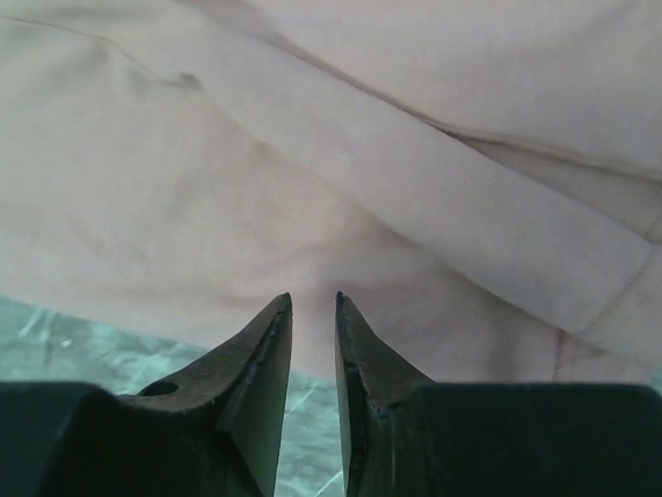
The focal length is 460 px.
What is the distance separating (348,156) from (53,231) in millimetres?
133

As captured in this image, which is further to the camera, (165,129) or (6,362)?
(6,362)

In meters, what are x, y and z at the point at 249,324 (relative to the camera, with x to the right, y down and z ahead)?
(-0.021, 0.019, 0.116)

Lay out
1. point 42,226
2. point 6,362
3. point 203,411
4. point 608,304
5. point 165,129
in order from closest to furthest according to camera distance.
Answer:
point 203,411 < point 608,304 < point 165,129 < point 42,226 < point 6,362

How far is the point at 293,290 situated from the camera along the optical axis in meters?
0.185

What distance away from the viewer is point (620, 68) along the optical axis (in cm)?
15.1

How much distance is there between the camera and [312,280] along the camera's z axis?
0.182m

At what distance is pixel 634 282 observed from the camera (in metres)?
0.153

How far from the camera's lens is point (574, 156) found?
157mm

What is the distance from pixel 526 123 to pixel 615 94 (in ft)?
0.102

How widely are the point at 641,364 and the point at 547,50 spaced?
0.371ft

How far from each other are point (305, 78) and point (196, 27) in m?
0.040

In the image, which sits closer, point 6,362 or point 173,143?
point 173,143

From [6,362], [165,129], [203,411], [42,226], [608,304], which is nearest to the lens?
[203,411]

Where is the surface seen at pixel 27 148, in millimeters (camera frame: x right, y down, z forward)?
(-125, -41, 185)

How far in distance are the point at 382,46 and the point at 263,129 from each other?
50mm

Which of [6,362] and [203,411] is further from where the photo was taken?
[6,362]

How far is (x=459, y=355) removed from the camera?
18.3 cm

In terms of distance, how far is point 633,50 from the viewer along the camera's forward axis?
0.148 metres

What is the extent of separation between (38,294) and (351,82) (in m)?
0.167

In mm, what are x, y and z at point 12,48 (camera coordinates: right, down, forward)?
(-119, -75, 167)

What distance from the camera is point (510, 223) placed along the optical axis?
0.155 meters

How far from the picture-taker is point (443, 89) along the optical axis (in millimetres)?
156
